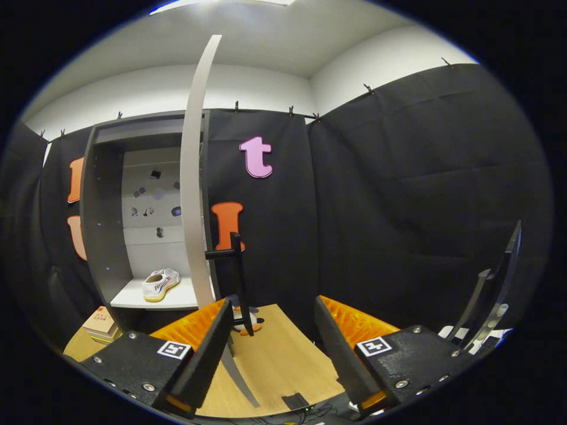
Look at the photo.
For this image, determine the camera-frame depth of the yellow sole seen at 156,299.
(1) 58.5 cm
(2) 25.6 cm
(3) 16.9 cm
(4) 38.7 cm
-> 4
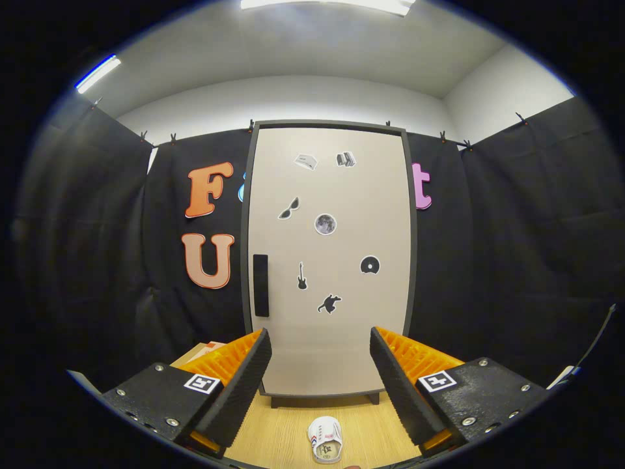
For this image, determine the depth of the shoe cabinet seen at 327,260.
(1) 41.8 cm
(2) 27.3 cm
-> 1
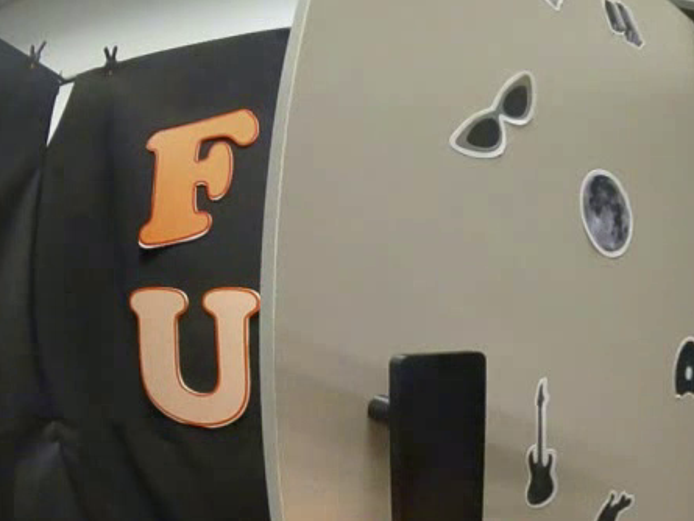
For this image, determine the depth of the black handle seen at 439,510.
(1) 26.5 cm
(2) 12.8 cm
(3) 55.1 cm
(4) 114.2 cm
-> 2
